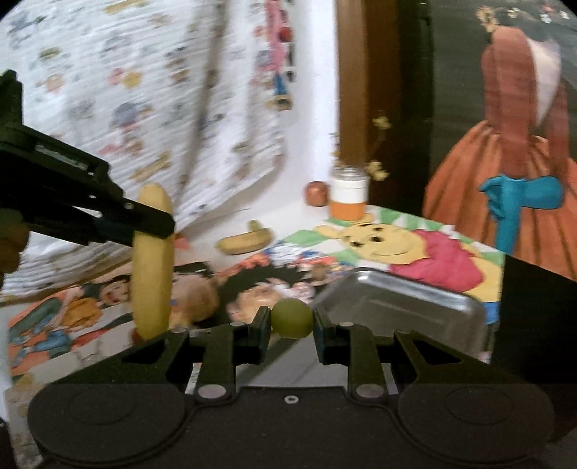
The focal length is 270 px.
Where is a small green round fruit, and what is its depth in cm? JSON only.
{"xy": [291, 318], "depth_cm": 13.4}
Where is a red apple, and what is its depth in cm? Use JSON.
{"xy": [316, 192], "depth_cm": 62.1}
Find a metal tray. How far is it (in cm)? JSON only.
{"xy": [414, 292], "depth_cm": 32.4}
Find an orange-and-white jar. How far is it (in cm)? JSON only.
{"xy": [348, 197], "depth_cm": 53.2}
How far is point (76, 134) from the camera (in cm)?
25.7
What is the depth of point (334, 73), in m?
0.544
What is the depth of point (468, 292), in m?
0.331
